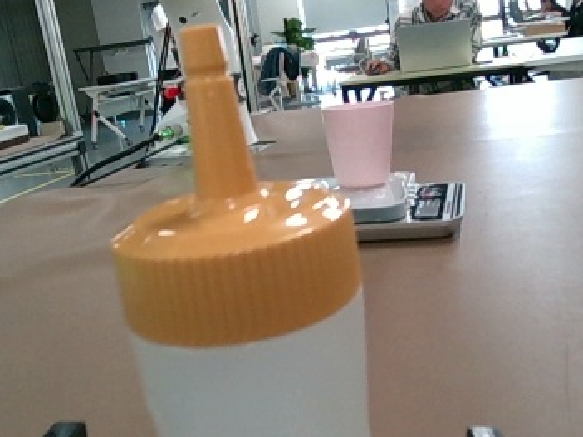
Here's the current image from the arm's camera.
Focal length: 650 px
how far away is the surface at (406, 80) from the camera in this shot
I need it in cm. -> 272.6 cm.
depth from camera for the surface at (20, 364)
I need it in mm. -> 462 mm.
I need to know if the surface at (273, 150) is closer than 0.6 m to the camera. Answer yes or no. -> No.
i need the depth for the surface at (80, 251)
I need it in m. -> 0.726 m.
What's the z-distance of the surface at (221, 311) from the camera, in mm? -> 121 mm.
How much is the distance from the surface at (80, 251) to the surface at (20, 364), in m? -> 0.275 m.
